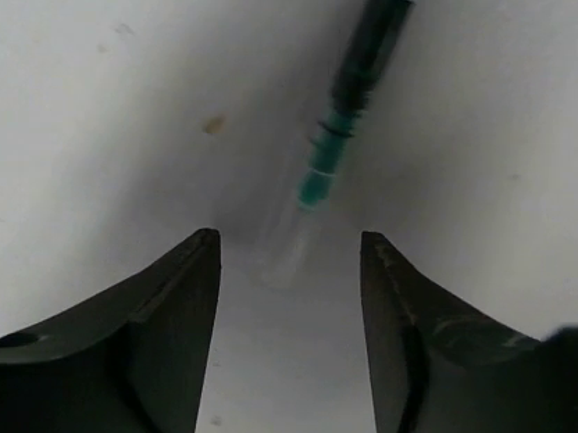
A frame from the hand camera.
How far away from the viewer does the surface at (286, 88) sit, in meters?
0.128 meters, roughly.

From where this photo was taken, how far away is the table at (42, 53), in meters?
The depth is 0.123 meters.

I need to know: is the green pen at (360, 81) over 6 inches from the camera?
No.

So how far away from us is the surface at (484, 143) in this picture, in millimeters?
Somewhere near 136 millimeters.

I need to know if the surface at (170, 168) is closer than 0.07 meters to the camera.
No.

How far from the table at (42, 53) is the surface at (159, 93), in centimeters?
2.7 centimeters or so.

